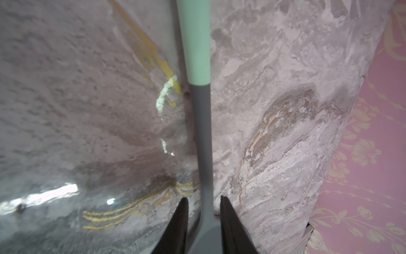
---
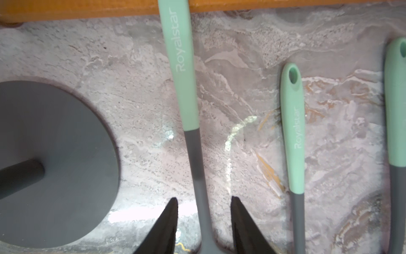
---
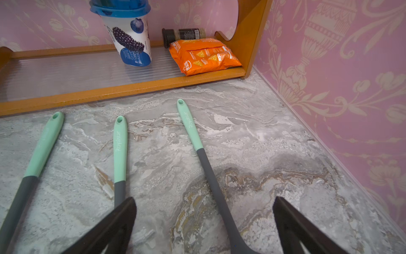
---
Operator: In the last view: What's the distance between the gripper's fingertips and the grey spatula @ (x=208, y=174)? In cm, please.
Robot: 9.4 cm
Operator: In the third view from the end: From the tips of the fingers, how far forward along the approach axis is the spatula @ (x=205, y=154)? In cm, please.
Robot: 1.7 cm
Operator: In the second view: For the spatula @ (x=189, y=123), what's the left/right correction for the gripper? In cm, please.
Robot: left: 1.2 cm
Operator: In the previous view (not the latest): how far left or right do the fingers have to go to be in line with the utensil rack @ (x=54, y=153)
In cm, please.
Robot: left: 13.0 cm
